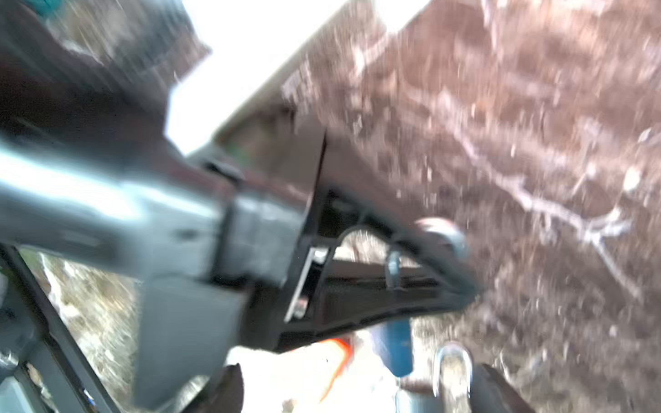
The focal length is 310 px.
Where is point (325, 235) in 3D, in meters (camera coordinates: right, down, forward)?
(-0.001, 0.008, 0.089)

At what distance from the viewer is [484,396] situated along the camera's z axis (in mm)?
74

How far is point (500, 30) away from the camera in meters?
0.27

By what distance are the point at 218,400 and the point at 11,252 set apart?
1.452 feet

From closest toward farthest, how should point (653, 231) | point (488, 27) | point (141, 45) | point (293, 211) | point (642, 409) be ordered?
1. point (293, 211)
2. point (642, 409)
3. point (653, 231)
4. point (488, 27)
5. point (141, 45)

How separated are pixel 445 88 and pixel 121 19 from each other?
0.45 metres

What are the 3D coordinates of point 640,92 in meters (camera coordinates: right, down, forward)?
(0.237, -0.082, 0.216)

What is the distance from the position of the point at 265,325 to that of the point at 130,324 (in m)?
0.27

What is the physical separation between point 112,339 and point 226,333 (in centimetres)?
30.9

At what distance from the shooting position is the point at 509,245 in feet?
0.71

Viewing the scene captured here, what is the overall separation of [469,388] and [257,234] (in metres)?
0.07

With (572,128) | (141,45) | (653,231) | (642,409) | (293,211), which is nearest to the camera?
(293,211)

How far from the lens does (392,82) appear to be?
286mm

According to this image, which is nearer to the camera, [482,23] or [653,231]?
[653,231]

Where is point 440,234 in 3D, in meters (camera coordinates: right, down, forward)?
(0.042, 0.010, 0.113)

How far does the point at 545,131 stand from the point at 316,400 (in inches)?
10.24

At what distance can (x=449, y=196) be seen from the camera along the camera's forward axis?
24.1 cm

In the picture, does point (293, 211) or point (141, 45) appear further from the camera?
point (141, 45)

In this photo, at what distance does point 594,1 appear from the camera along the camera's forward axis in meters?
0.25

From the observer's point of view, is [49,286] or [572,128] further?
[49,286]

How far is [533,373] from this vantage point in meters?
0.19

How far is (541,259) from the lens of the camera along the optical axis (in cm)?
20.9

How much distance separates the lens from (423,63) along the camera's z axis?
28.1cm
